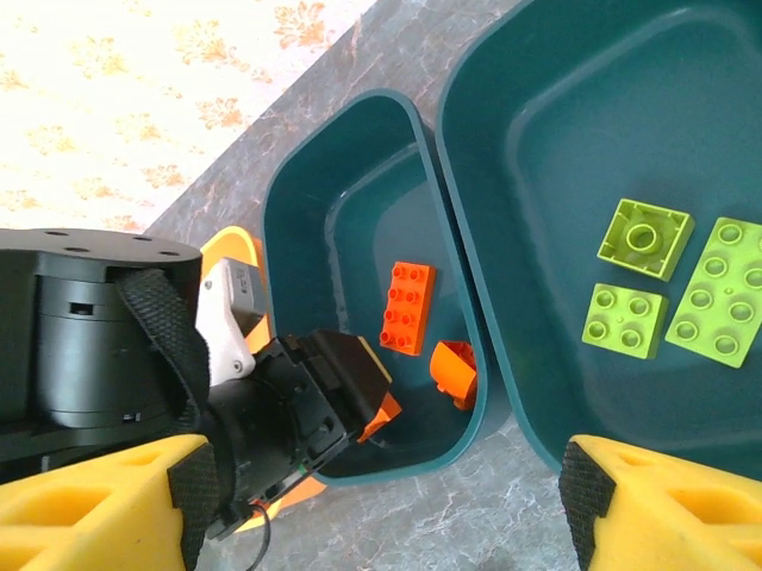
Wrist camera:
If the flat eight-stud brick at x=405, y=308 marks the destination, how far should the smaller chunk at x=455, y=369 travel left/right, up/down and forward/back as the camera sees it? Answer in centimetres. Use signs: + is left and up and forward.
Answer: (2.8, 3.3, 5.4)
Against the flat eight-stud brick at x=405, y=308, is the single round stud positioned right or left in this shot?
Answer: right
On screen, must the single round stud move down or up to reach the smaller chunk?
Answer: down
